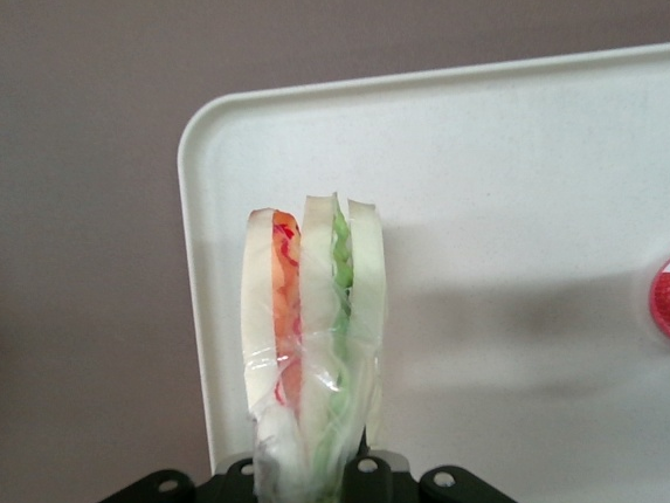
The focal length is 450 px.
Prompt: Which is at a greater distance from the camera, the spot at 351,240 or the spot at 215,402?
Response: spot at 215,402

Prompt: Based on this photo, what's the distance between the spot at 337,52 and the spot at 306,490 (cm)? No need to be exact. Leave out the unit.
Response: 20

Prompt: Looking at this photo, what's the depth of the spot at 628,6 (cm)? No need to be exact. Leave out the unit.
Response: 21

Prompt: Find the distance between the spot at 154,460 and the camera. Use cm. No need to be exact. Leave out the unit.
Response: 27

